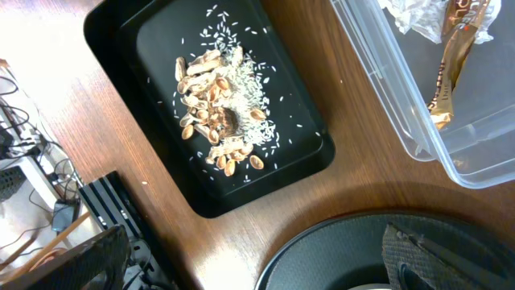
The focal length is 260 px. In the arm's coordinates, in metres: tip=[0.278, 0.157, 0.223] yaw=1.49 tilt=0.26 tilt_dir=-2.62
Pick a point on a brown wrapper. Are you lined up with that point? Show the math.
Brown wrapper: at (456, 23)
Spot straight below the gripper: (286, 128)
Gap right in the image ≈ 0.152 m
Gap up in the image ≈ 0.108 m
Image right, in the arm's axes = (cos(yaw), sin(yaw)) = (cos(1.49), sin(1.49)) = (0.081, 0.997)
Image up, in the arm's axes = (-sin(yaw), cos(yaw)) = (-0.997, 0.081)
Move = gap right * image right + gap up * image up = 0.152 * (0.081, 0.997) + 0.108 * (-0.997, 0.081) = (-0.095, 0.160) m
Goal = tip + move = (0.278, 0.157) + (-0.095, 0.160) = (0.183, 0.317) m
Length of the move = sqrt((-0.095)^2 + 0.160^2) = 0.186 m
Lined up (within 0.02 m)? 0.186 >= 0.02, so no
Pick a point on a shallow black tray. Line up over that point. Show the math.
Shallow black tray: at (137, 31)
Spot straight below the gripper: (286, 128)
Gap right in the image ≈ -0.183 m
Gap up in the image ≈ 0.114 m
Image right, in the arm's axes = (cos(yaw), sin(yaw)) = (cos(1.49), sin(1.49)) = (0.081, 0.997)
Image up, in the arm's axes = (-sin(yaw), cos(yaw)) = (-0.997, 0.081)
Move = gap right * image right + gap up * image up = -0.183 * (0.081, 0.997) + 0.114 * (-0.997, 0.081) = (-0.128, -0.173) m
Goal = tip + move = (0.278, 0.157) + (-0.128, -0.173) = (0.150, -0.016) m
Length of the move = sqrt((-0.128)^2 + (-0.173)^2) = 0.215 m
Lined up to begin with (within 0.02 m)? 0.215 >= 0.02, so no
